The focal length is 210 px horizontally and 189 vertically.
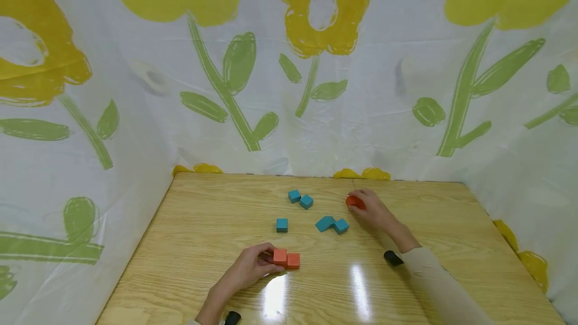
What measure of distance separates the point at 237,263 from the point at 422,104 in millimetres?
591

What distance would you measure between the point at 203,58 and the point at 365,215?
0.58m

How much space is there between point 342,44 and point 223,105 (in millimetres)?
318

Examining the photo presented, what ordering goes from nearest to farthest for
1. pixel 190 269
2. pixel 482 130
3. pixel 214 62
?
pixel 214 62 < pixel 190 269 < pixel 482 130

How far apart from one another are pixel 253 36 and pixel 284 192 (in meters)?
0.47

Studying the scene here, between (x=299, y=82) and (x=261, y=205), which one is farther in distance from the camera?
(x=261, y=205)

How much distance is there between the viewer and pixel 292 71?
474 millimetres

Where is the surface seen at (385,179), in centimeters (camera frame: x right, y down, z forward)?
(32.2, 6.6, 71.9)

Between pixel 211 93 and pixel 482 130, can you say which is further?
pixel 482 130

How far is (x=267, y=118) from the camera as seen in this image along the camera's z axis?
576 mm

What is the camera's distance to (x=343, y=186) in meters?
0.70

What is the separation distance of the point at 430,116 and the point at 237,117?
0.51 m

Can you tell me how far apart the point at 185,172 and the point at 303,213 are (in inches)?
17.74

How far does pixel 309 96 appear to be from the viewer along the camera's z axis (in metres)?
0.50

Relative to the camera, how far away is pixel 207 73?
48.4 centimetres

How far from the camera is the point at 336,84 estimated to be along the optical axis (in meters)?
0.47

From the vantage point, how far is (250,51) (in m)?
0.45

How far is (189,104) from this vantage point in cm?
54.5

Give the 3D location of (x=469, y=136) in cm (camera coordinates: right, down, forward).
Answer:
(49.9, -7.8, 59.0)

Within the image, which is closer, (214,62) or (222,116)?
(214,62)

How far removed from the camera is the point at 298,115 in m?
0.55

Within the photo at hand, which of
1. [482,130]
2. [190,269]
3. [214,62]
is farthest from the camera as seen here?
[482,130]

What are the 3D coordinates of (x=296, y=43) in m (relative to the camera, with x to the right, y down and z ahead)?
(0.011, -0.265, 0.426)
